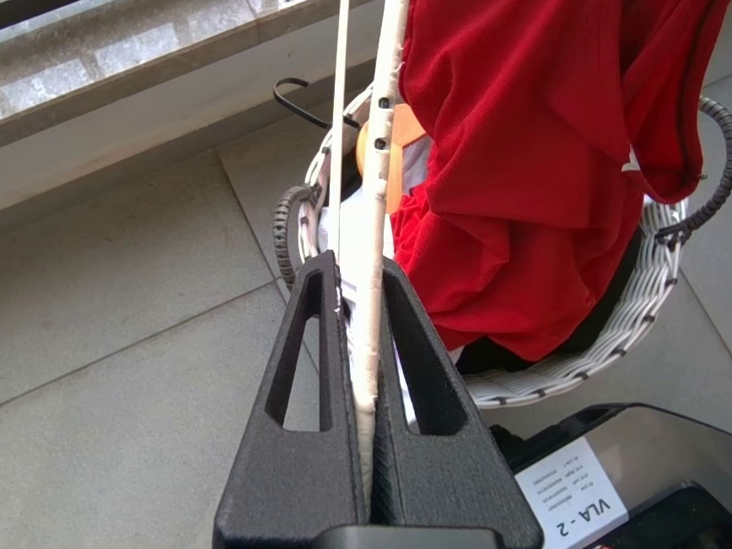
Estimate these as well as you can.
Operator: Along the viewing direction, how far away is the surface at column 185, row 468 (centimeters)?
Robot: 80.2 cm.
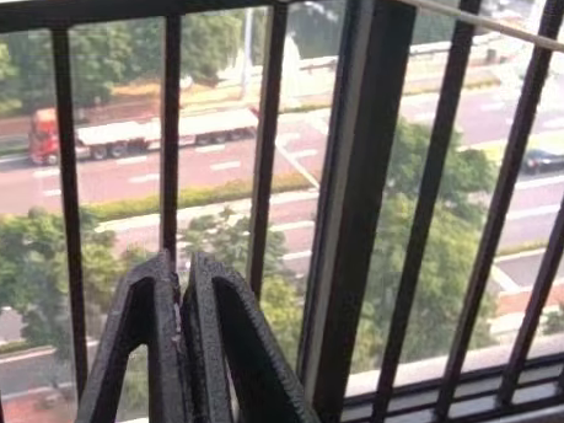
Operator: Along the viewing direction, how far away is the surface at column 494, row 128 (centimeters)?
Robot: 129.5 cm.
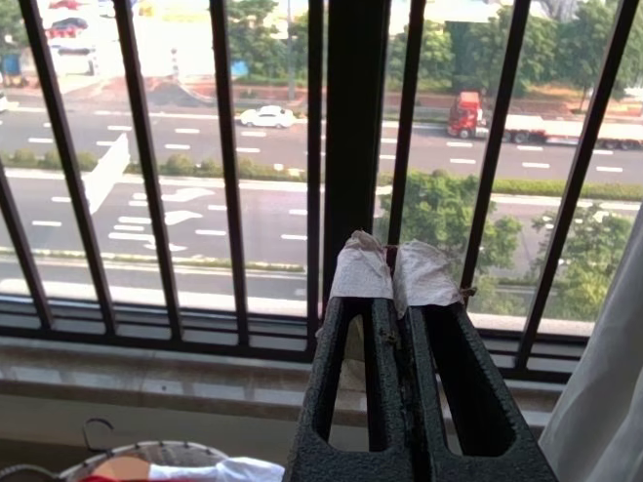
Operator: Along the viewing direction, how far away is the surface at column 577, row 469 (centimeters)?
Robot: 68.1 cm.
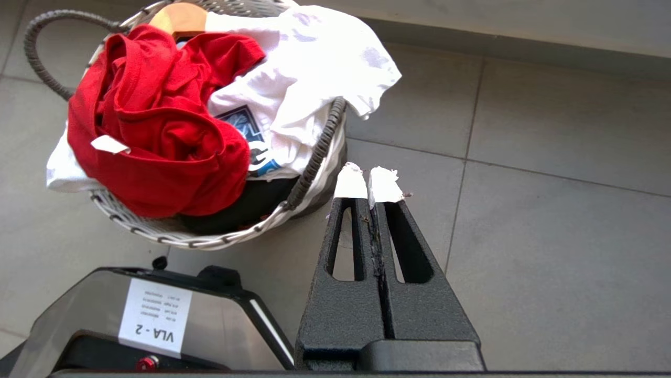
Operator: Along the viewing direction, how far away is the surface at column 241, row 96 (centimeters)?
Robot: 43.2 cm.
